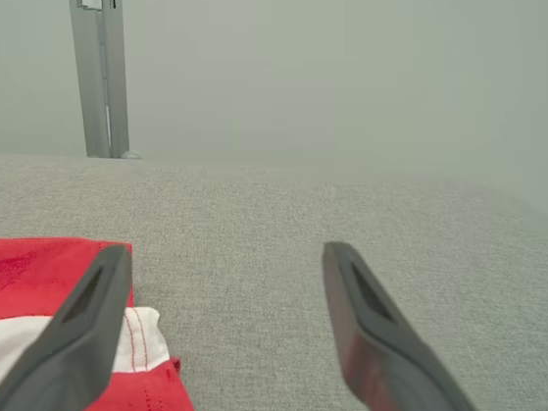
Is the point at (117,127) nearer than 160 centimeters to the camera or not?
yes
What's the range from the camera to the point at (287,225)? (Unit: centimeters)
around 36.8 centimeters
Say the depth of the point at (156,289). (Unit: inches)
around 11.1 inches
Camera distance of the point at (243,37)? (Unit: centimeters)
around 68.4 centimeters
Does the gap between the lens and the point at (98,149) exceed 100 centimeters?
no
